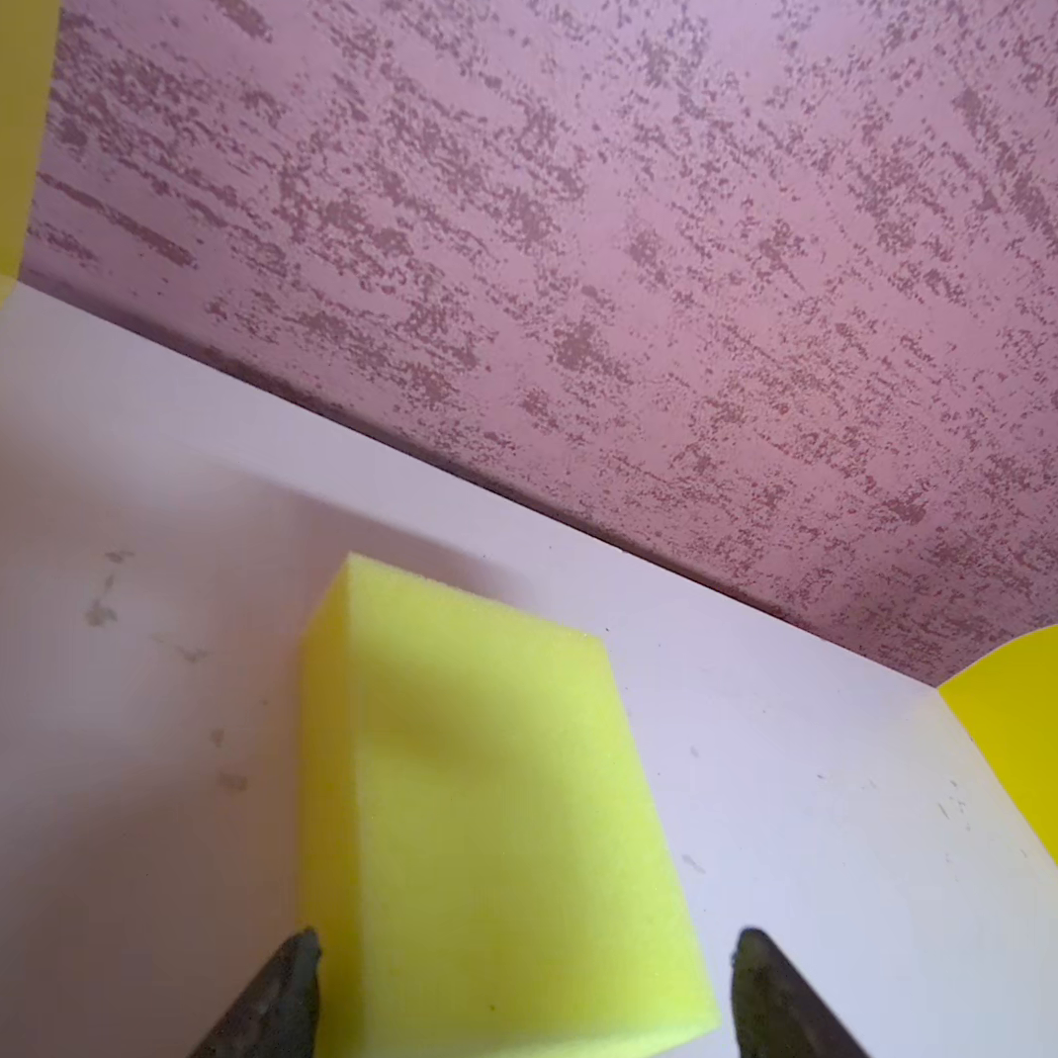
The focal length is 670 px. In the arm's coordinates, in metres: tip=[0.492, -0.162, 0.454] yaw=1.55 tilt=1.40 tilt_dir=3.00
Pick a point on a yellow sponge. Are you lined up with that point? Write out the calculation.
Yellow sponge: pixel (495, 912)
Spot straight below the gripper: (480, 1003)
Gap right in the picture ≈ 0.002 m
Gap up in the picture ≈ 0.013 m
Picture right, in the arm's axes = (cos(yaw), sin(yaw)) = (cos(1.55), sin(1.55)) = (0.021, 1.000)
Picture up, in the arm's axes = (-sin(yaw), cos(yaw)) = (-1.000, 0.021)
Move = gap right × picture right + gap up × picture up = 0.002 × (0.021, 1.000) + 0.013 × (-1.000, 0.021) = (-0.013, 0.002) m
Target = tip + move = (0.492, -0.162) + (-0.013, 0.002) = (0.479, -0.160) m
Length of the move = √((-0.013)² + 0.002²) = 0.013 m
Lined up (within 0.02 m)? 0.013 < 0.02, so yes
